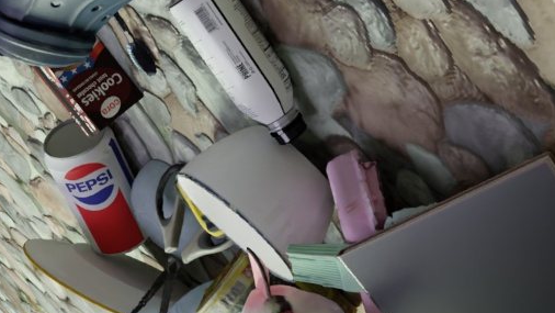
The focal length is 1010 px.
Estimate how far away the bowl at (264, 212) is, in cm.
72.0
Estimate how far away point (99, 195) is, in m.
0.953
